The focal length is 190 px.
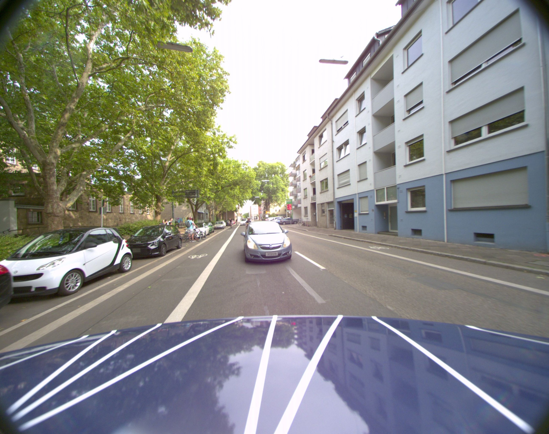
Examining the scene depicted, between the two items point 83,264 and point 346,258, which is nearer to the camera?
point 83,264

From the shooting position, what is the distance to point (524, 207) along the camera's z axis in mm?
6752

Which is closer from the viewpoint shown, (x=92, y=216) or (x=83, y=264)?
(x=83, y=264)

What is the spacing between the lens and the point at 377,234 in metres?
14.4

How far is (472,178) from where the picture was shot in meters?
8.15

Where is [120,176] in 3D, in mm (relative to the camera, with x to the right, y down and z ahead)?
(-14093, -3881, 17513)

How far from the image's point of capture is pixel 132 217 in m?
40.6

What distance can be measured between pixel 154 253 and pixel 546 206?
46.8 feet

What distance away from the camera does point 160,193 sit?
19613mm

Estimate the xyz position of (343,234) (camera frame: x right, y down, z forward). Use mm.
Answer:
(5881, 1338, 16745)

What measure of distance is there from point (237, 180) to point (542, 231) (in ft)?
111

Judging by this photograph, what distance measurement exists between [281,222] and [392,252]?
116 feet

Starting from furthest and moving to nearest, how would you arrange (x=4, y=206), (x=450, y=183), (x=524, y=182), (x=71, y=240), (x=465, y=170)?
(x=4, y=206) > (x=450, y=183) > (x=465, y=170) > (x=524, y=182) > (x=71, y=240)

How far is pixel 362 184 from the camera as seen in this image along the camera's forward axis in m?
15.8

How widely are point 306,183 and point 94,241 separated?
26.8 meters

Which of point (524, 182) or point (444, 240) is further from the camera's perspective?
point (444, 240)

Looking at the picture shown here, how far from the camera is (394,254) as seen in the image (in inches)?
337

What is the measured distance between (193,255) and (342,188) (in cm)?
1492

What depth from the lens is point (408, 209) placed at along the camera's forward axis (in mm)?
11547

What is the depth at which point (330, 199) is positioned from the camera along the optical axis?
21.8 meters

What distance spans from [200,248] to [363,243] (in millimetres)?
10158

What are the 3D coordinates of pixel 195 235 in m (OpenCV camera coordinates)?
(-6.14, 1.22, 14.78)

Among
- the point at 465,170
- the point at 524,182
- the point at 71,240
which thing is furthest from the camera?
the point at 465,170
